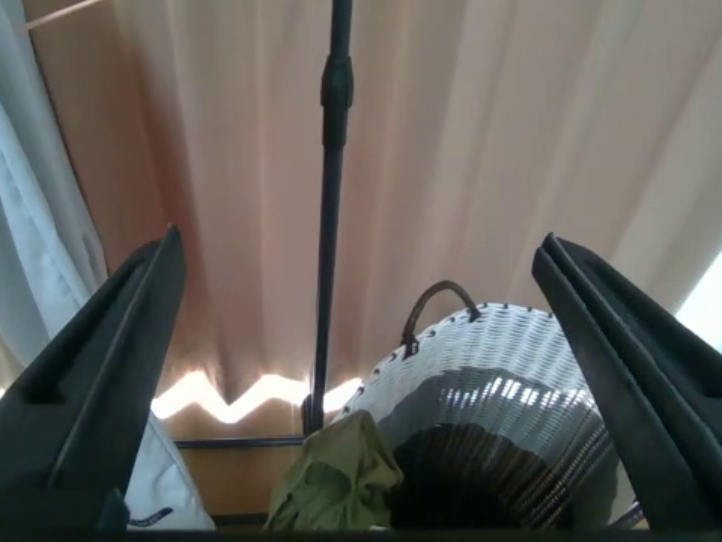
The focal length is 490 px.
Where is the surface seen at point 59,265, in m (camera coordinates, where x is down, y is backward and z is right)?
(-0.005, -0.411, -0.266)

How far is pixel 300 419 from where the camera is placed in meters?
1.072

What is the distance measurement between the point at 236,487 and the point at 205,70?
751 mm

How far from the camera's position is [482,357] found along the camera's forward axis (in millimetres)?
894

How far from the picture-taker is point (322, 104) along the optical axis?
660mm

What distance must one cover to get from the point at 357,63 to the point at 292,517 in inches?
23.44

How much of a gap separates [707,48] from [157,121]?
2.605 ft

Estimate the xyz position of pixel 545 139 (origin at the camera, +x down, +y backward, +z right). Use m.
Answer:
(-0.221, -0.842, 0.308)

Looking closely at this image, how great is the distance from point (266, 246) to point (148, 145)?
0.275 meters

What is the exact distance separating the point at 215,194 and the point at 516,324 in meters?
0.556

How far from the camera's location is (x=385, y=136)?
2.604ft

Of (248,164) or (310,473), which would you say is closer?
(310,473)

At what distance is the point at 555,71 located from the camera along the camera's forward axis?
2.562 ft

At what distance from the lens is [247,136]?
2.431 feet

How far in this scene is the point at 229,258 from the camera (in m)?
0.890

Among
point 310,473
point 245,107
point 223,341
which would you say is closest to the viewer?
point 310,473

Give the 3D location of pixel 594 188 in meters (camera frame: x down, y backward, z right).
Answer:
(-0.142, -0.875, 0.404)

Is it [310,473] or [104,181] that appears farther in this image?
[104,181]

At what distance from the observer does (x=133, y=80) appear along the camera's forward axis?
2.126ft

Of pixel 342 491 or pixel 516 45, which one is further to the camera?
pixel 516 45

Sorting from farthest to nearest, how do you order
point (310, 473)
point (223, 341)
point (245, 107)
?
point (223, 341) → point (245, 107) → point (310, 473)

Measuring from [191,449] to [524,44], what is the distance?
0.943 m

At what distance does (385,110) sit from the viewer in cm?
76.2
